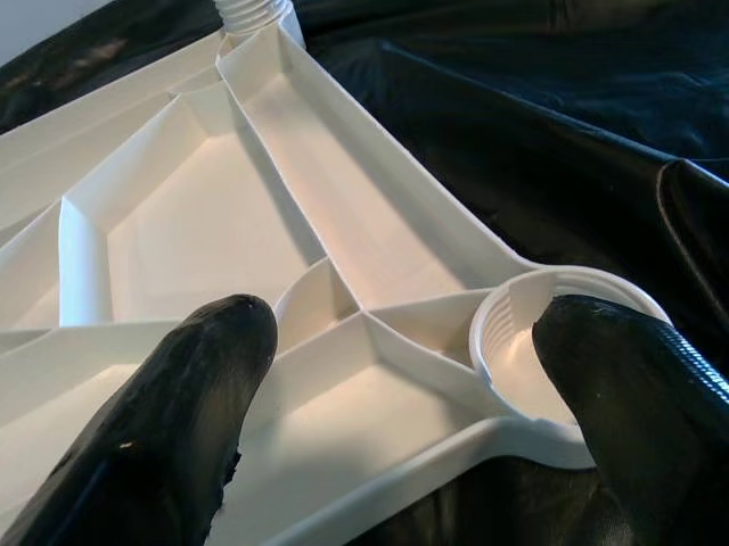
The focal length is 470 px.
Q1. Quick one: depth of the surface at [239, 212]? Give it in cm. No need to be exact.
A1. 23 centimeters, roughly.

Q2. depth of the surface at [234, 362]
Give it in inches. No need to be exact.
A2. Close to 3 inches.

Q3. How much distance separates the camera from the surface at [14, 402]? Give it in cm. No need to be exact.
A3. That's 17 centimeters.

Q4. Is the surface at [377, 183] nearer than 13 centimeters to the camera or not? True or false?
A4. false

